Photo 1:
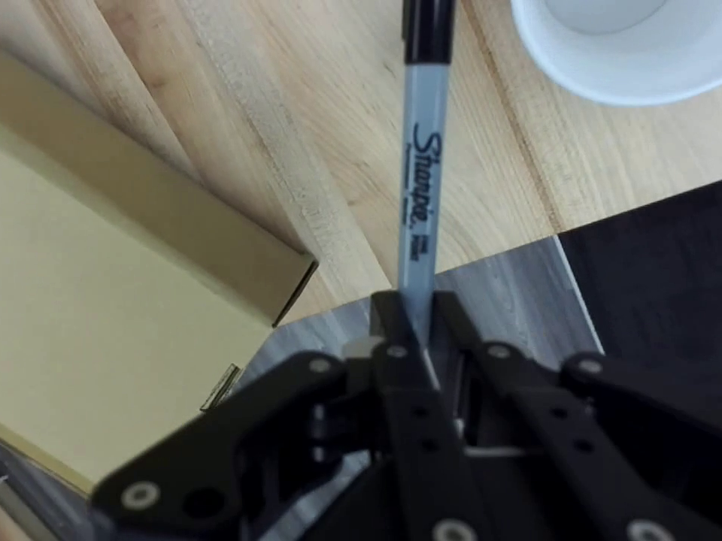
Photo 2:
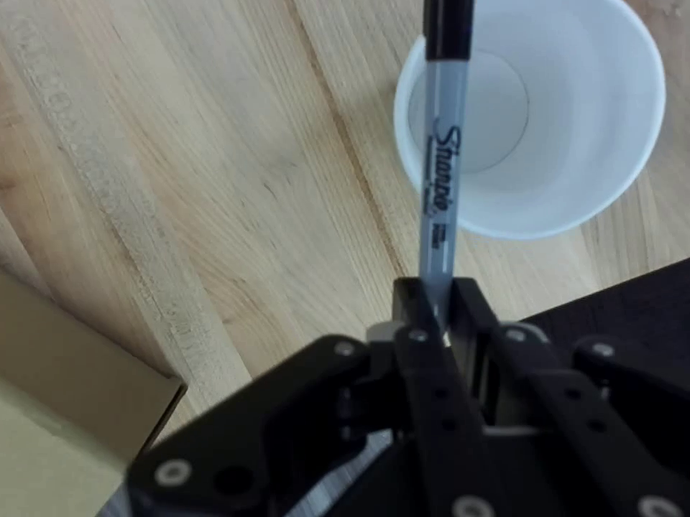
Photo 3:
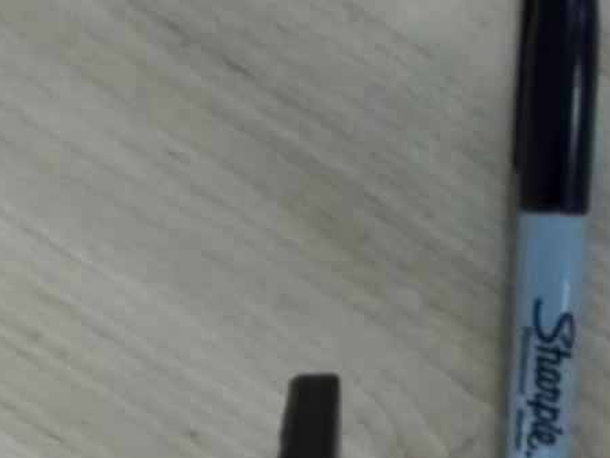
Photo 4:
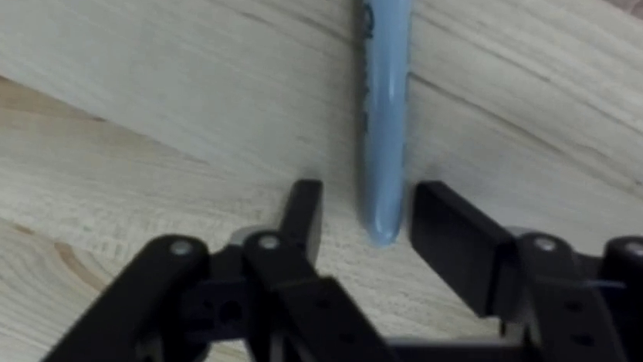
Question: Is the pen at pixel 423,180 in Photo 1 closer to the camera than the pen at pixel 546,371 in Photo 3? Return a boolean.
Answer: True

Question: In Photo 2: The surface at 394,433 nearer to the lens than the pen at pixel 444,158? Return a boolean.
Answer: True

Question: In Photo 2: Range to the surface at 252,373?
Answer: 32.2 centimeters.

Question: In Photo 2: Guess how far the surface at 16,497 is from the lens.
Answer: 24.6 centimeters.

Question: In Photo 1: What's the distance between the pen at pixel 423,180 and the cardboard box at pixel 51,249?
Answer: 25.7 centimeters.

